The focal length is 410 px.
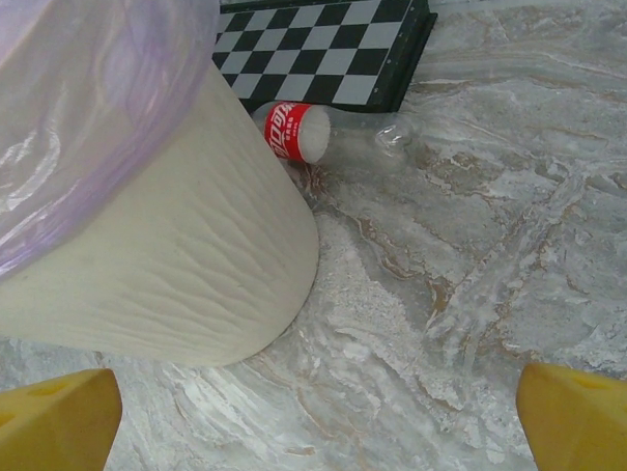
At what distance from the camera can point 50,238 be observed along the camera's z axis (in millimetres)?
174

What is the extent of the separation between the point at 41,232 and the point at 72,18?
0.283 ft

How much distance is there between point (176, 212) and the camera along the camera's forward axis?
0.747 feet

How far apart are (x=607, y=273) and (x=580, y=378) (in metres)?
0.28

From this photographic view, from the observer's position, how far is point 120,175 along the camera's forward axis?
0.606 feet

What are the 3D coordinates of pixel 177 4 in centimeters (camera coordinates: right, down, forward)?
(-6.7, -11.3, 19.7)

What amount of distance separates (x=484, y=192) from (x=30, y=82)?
34.2cm

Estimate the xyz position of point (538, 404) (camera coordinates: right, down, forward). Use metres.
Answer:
(0.049, 0.037, 0.087)

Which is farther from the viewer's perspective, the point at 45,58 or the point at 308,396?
the point at 308,396

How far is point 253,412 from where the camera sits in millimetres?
364

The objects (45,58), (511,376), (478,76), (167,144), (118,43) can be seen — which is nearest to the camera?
(45,58)

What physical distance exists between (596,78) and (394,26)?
210 millimetres

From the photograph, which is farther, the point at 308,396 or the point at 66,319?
the point at 308,396

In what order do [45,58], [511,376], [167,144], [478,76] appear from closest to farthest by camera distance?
[45,58] < [167,144] < [511,376] < [478,76]

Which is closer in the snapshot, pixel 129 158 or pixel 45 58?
pixel 45 58

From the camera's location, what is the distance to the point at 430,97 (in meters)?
0.44

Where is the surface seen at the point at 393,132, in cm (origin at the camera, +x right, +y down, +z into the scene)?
(7.1, -9.2, 36.1)

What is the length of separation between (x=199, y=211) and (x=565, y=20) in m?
0.43

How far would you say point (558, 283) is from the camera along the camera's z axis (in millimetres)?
312

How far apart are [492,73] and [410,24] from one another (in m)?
0.10

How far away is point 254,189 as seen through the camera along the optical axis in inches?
11.41

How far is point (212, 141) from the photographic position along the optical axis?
242 millimetres

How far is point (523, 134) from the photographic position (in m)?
0.38
